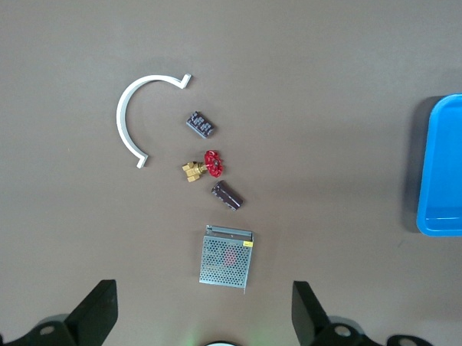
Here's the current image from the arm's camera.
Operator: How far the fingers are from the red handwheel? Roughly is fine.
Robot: about 16 inches
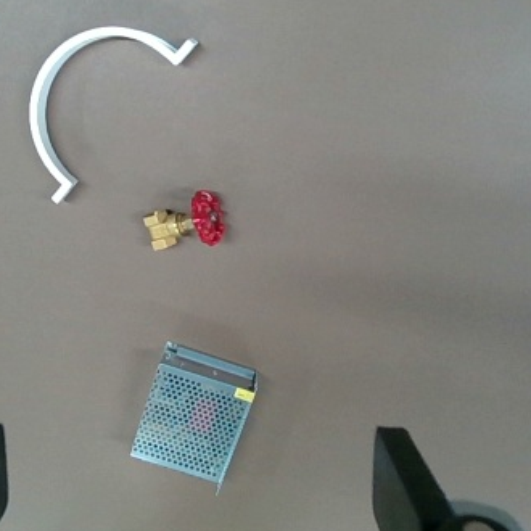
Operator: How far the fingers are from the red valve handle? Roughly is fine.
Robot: about 16 inches
